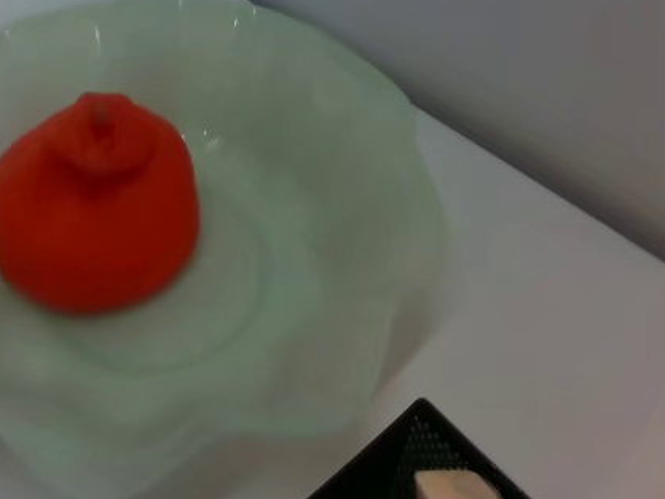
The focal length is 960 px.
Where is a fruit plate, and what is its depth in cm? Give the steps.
Position in the image: (267, 340)
Edge pixels: (74, 8), (197, 449)
Span in pixels = √((197 - 74)² + (449 - 8)²) = 458 px
True span ≈ 18.9 cm
Depth = focal length × true span / span in pixels = 960 × 18.9 / 458 = 39.6 cm
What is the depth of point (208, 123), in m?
0.426
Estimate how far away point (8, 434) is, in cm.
30.3
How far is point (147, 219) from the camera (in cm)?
35.7
